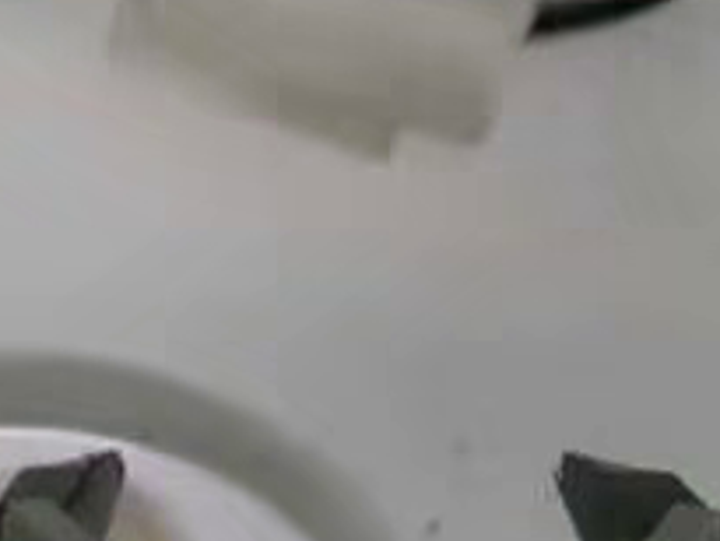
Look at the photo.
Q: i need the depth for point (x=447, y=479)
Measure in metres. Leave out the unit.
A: 0.420
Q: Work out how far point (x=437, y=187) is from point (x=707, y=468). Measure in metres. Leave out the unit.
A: 0.150
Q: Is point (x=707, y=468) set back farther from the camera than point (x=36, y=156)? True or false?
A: True.
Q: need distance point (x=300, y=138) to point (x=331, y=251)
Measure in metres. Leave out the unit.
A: 0.042
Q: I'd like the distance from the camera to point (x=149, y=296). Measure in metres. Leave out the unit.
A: 0.395
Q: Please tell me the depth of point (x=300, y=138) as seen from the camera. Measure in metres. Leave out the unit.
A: 0.416
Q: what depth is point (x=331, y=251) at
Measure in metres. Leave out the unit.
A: 0.416
